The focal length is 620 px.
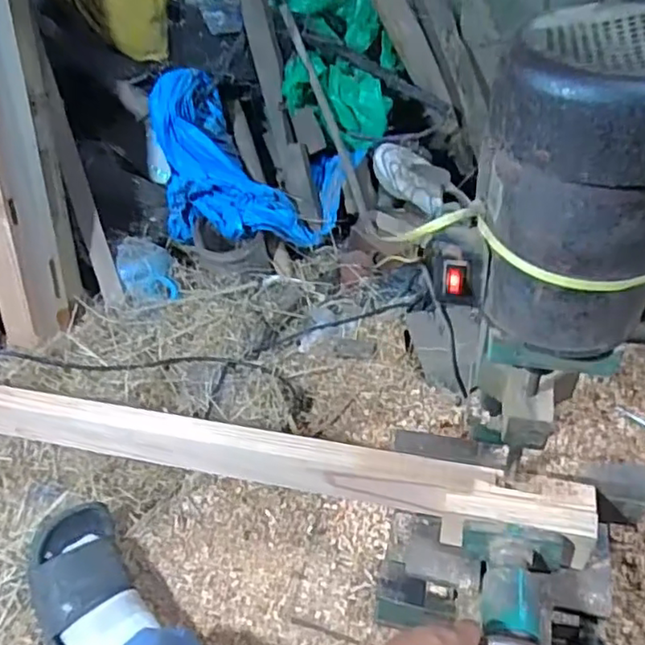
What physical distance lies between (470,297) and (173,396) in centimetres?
74.5

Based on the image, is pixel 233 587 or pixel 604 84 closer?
pixel 604 84

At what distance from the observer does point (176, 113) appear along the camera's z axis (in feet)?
4.222

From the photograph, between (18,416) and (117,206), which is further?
(117,206)

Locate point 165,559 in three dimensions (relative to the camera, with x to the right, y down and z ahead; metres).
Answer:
(-0.233, 0.350, 0.917)

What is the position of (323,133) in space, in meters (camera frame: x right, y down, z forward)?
(0.003, -0.402, 1.316)

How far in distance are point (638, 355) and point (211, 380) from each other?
0.739 meters

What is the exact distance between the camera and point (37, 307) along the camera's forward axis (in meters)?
1.190

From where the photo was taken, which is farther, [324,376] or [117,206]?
[117,206]

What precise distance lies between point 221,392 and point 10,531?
1.278 ft

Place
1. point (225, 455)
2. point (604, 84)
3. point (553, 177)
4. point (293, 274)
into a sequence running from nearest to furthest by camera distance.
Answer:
point (604, 84) → point (553, 177) → point (225, 455) → point (293, 274)

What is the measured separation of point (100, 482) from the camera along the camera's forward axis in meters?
0.986

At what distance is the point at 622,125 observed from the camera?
32.1cm

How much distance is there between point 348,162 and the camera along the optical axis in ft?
4.332

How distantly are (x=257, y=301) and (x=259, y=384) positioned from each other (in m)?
0.211

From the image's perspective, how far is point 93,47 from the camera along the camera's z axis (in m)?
1.427

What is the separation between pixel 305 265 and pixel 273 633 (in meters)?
0.738

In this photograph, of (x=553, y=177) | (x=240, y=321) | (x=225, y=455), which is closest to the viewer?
(x=553, y=177)

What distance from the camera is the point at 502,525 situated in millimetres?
655

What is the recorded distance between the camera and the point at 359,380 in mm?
1096

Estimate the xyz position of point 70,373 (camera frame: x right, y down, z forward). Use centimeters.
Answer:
(-45.1, 9.1, 110.8)

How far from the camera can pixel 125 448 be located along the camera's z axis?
0.814 metres

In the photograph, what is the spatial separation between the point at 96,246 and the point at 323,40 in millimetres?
653
